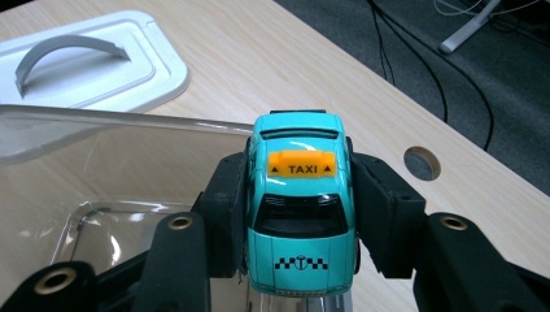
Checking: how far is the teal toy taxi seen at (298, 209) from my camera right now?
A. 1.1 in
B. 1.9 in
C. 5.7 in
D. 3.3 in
D. 3.3 in
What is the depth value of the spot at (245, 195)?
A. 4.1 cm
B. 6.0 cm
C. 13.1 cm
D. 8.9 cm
D. 8.9 cm
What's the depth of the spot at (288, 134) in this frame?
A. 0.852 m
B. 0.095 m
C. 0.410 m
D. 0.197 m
B. 0.095 m
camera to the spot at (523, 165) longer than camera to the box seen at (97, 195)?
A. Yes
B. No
A. Yes
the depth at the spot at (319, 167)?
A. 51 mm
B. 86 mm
B. 86 mm
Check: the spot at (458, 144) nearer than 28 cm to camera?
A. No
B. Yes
A. No
